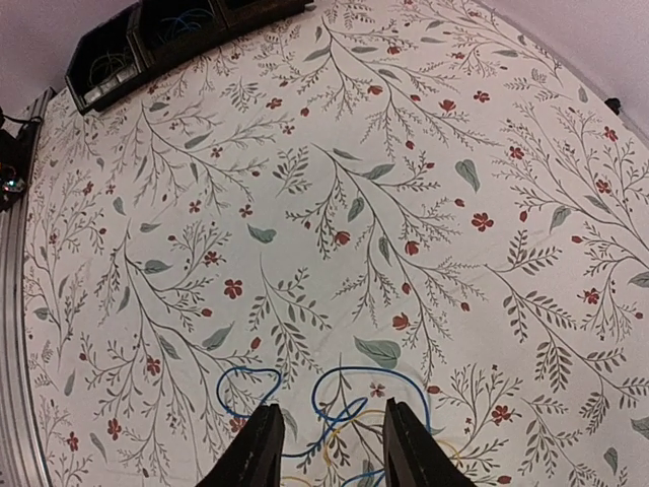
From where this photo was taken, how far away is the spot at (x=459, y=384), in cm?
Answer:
21 centimetres
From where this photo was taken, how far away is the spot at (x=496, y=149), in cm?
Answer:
27 centimetres
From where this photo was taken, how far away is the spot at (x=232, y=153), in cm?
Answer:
32 centimetres
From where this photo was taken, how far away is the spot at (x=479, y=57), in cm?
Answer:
32 centimetres
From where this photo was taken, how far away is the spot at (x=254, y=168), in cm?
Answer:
31 centimetres
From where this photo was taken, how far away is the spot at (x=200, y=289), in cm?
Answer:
27 centimetres
